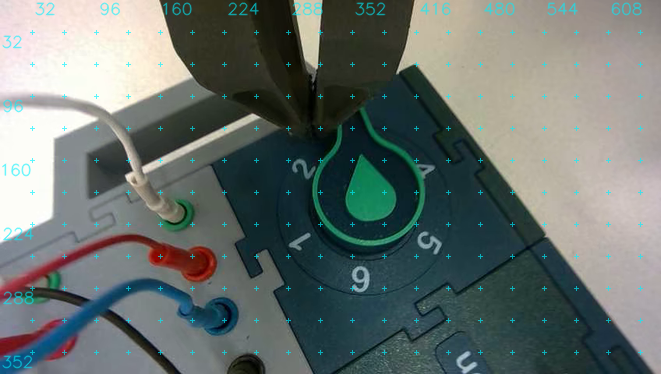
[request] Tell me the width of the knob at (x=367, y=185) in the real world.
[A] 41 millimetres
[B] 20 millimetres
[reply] A
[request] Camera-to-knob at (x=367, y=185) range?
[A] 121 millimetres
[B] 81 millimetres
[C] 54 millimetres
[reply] A
